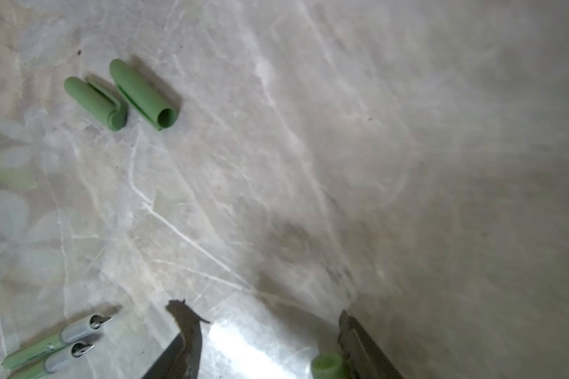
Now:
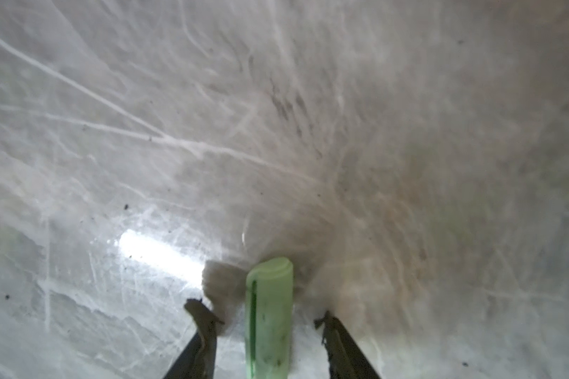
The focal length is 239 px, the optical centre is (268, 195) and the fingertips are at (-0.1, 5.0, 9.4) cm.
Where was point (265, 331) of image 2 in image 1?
out of view
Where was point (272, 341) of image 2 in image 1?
out of view
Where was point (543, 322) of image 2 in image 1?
out of view
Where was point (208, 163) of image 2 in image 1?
[279, 310]
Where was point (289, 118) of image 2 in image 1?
[340, 284]
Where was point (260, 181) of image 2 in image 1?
[318, 330]
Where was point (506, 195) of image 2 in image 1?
out of view
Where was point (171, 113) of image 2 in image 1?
[257, 273]
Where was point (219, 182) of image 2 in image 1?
[287, 327]
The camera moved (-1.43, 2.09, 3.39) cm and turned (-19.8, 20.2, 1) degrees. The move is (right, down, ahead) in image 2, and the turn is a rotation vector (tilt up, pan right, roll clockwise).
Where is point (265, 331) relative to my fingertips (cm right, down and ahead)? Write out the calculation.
Match in image 1: out of view, so can't triangulate
Depth by eye ~ 8.8 cm
Right of the camera ~ -0.1 cm
Down from the camera ~ 4.7 cm
From the fingertips = (right, down, depth) - fingertips = (-0.1, 4.7, 8.8) - (-0.1, 5.0, 9.4) = (0.0, -0.3, -0.6) cm
Between the fingers? yes
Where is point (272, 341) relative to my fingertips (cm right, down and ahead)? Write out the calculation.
Match in image 1: out of view, so can't triangulate
Depth by eye ~ 8.8 cm
Right of the camera ~ 0.1 cm
Down from the camera ~ 5.1 cm
From the fingertips = (right, down, depth) - fingertips = (0.1, 5.1, 8.8) - (-0.1, 5.0, 9.4) = (0.2, 0.1, -0.6) cm
Between the fingers? yes
